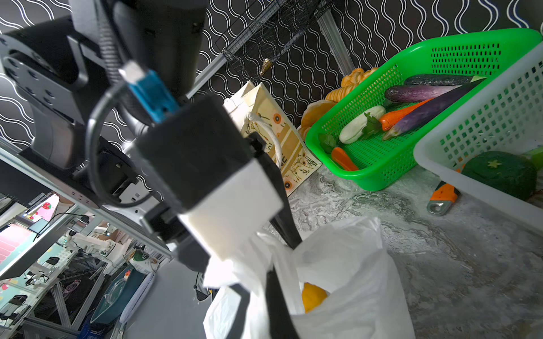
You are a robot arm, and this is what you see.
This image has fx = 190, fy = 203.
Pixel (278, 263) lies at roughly 88 mm from the camera.
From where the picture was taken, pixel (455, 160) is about 292 mm away.
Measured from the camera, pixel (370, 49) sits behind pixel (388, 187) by 252 mm.
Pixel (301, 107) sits 784 mm from the camera.
